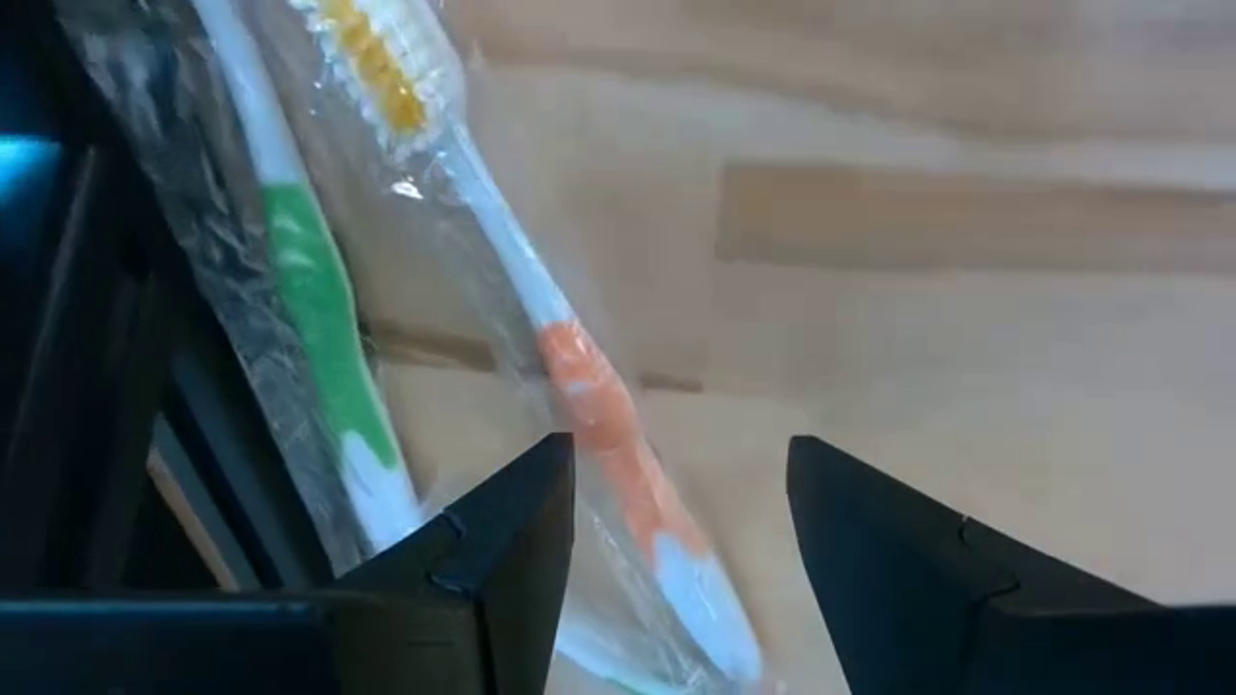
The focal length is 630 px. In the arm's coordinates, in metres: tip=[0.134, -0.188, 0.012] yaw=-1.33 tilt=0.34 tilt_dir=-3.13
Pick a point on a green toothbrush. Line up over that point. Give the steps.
Green toothbrush: at (311, 290)
Spot straight below the gripper: (680, 430)
Offset right in the picture ≈ -0.062 m
Offset up in the picture ≈ 0.029 m
Picture right, in the arm's axes = (cos(yaw), sin(yaw)) = (cos(-1.33), sin(-1.33)) = (0.238, -0.971)
Picture up, in the arm's axes = (-sin(yaw), cos(yaw)) = (0.971, 0.238)
Move = offset right · picture right + offset up · picture up = -0.062 · (0.238, -0.971) + 0.029 · (0.971, 0.238) = (0.013, 0.067) m
New position = tip + move = (0.134, -0.188) + (0.013, 0.067) = (0.147, -0.121) m
Length of the move = √(0.013² + 0.067²) = 0.068 m
Lined up to begin with (within 0.02 m)? 0.068 ≥ 0.02, so no
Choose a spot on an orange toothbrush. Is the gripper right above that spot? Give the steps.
Orange toothbrush: at (582, 408)
Spot straight below the gripper: (680, 430)
Offset right in the picture ≈ -0.018 m
Offset up in the picture ≈ 0.006 m
Picture right, in the arm's axes = (cos(yaw), sin(yaw)) = (cos(-1.33), sin(-1.33)) = (0.238, -0.971)
Picture up, in the arm's axes = (-sin(yaw), cos(yaw)) = (0.971, 0.238)
Move = offset right · picture right + offset up · picture up = -0.018 · (0.238, -0.971) + 0.006 · (0.971, 0.238) = (0.002, 0.019) m
New position = tip + move = (0.134, -0.188) + (0.002, 0.019) = (0.136, -0.169) m
Length of the move = √(0.002² + 0.019²) = 0.019 m
Lined up (within 0.02 m)? 0.019 < 0.02, so yes
